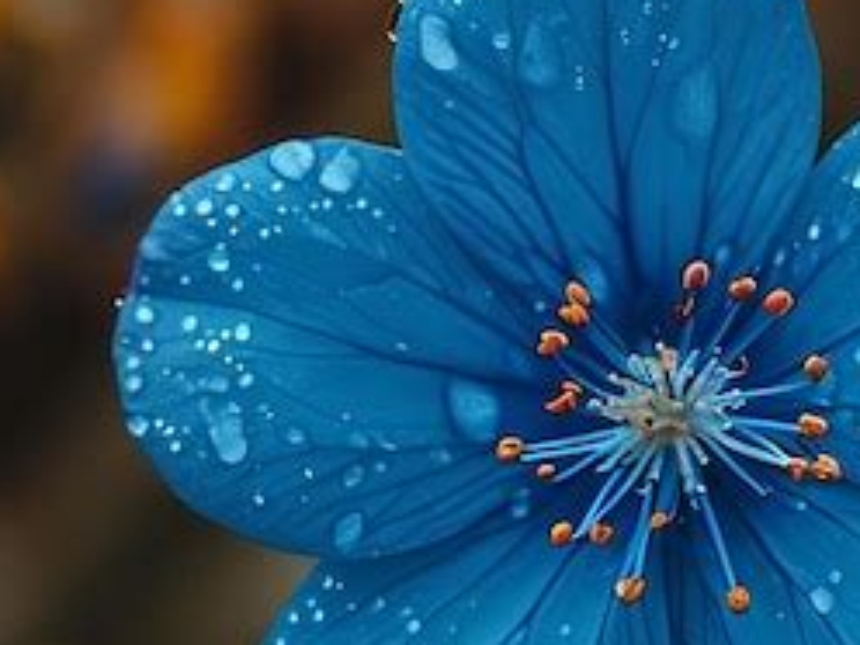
(1) Estimate how far the flower petal at <605, 67> lies from the blue flower at <660, 428> in the physical scene. I need it in inches.
Solution: 0.5
(2) closest to cam between the blue flower at <660, 428> and the surface at <195, 580>?
Solution: blue flower at <660, 428>
(3) Is the gap between the camera and the flower center smaller than 4 inches? True or false?
Solution: False.
(4) By how much does the camera's distance to the surface at <36, 182> exceed its distance to the surface at <410, 494> in inches?
Solution: 2.6
(5) Estimate the camera's range to the flower petal at <605, 67>. I need it in inches.
Solution: 6.1
(6) what is distance of the surface at <736, 598> to the camera
I need it in inches.
Solution: 6.1
